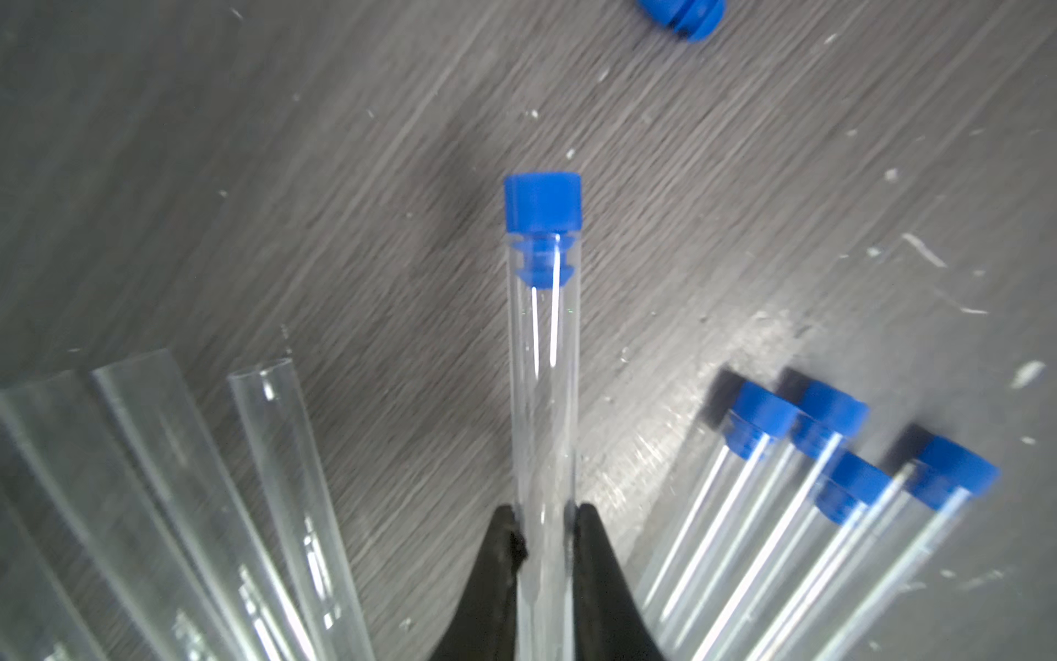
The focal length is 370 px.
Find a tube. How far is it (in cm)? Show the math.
Location: (266, 389)
Endpoints: (275, 525), (332, 507)
Size in the image = √((332 − 275)² + (525 − 507)²) = 60 px
True size ≈ 2.0 cm
Distance = focal length × true size ÷ size in the image = 370 × 2.0 ÷ 60 = 12.3 cm
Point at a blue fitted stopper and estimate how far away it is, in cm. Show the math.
Location: (856, 483)
Endpoints: (826, 517), (867, 462)
Size in the image = √((867 − 826)² + (517 − 462)²) = 69 px
True size ≈ 2.1 cm
Distance = focal length × true size ÷ size in the image = 370 × 2.1 ÷ 69 = 11.3 cm
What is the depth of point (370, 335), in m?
0.113
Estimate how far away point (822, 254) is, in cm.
11.3
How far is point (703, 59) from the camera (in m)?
0.103
